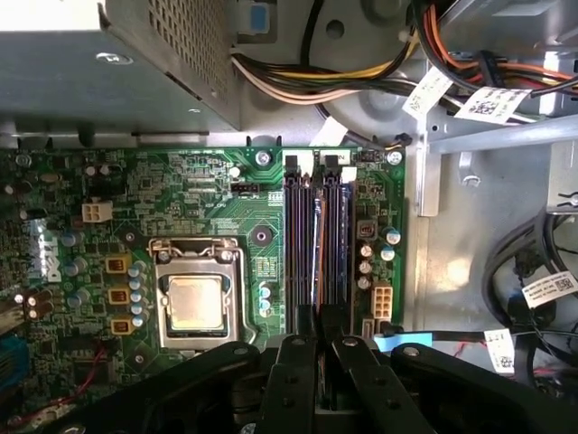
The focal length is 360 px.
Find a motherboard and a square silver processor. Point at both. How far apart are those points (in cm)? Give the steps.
Motherboard: at (145, 258), depth ≈ 20.4 cm
Square silver processor: at (195, 296), depth ≈ 20.4 cm
Difference across the image ≈ 3.6 cm
Depth difference = 20.4 − 20.4 = 0.0 cm
Distance = √(difference across the image² + depth difference²) = √(3.6² + 0.0²) = 3.6 cm
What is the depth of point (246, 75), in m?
0.178
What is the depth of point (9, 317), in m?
0.206
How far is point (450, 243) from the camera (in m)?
0.222
